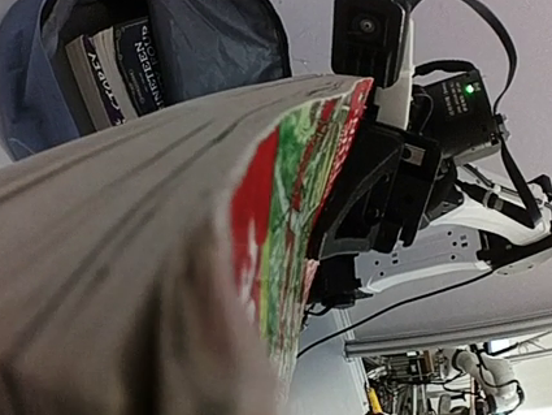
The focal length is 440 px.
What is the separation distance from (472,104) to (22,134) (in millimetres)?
348

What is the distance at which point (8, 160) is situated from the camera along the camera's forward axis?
13.57 inches

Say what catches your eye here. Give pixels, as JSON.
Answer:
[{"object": "cover", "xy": [292, 202]}]

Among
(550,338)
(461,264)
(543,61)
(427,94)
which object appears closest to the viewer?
(427,94)

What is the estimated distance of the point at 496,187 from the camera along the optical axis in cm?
42.8

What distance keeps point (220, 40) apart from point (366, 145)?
0.340 m

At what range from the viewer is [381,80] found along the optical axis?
0.215 meters

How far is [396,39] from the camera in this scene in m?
0.198

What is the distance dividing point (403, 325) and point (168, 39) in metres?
0.734

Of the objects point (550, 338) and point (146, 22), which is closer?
point (146, 22)

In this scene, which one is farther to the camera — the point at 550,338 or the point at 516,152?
the point at 550,338

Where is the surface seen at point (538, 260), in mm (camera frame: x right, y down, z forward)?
(321, 65, 474)

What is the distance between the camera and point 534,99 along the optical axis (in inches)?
26.17

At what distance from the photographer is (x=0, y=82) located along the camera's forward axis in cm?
33.4

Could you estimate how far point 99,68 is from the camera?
41.2 centimetres

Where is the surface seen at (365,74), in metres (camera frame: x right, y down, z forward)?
(0.046, -0.068, 0.217)

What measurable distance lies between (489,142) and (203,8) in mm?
355

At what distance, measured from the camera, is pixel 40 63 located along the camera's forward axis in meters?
0.314
